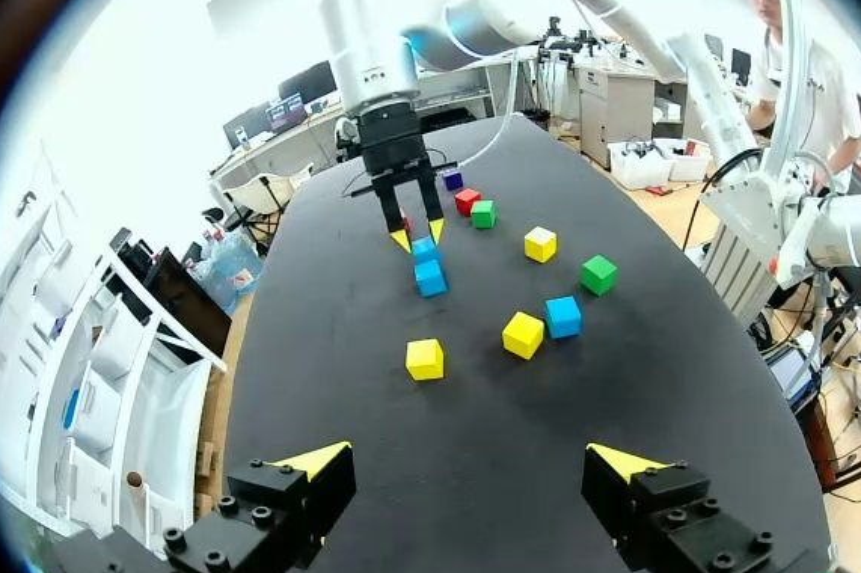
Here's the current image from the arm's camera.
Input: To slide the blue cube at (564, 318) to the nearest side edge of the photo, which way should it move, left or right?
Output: right
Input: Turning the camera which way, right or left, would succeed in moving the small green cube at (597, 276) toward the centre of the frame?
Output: right
